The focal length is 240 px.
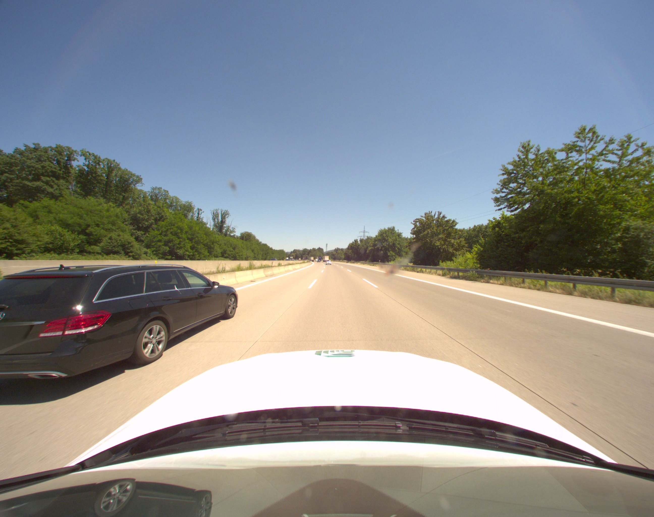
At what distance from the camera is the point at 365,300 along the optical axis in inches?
366

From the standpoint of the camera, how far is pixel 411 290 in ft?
38.3

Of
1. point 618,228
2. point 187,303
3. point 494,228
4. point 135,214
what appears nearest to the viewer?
point 187,303

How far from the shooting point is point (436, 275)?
21.1 m

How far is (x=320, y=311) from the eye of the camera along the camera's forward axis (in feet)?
24.1

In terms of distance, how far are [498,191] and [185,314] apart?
2124 centimetres

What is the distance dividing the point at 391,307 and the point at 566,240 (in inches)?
586

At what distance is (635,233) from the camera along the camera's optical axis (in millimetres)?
11414

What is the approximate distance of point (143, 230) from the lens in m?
45.3

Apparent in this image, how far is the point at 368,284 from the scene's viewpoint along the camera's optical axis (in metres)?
14.7

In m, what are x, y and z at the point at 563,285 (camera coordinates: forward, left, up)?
(10.57, -9.99, -1.23)

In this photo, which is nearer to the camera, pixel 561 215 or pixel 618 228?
pixel 618 228

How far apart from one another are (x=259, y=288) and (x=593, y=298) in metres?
14.3

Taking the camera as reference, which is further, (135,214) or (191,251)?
(191,251)

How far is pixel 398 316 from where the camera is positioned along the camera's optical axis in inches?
250

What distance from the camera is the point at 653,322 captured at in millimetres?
5498

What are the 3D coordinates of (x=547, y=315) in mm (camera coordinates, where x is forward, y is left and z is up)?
(6302, -5554, -1475)

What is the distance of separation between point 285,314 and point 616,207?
17.5 meters

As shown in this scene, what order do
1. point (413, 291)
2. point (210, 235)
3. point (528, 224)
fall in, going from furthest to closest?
point (210, 235) > point (528, 224) > point (413, 291)

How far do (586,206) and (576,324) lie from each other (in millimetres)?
12848

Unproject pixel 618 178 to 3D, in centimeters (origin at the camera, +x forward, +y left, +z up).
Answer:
(1349, -1584, 429)

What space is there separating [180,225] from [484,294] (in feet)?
175

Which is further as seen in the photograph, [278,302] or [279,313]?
[278,302]
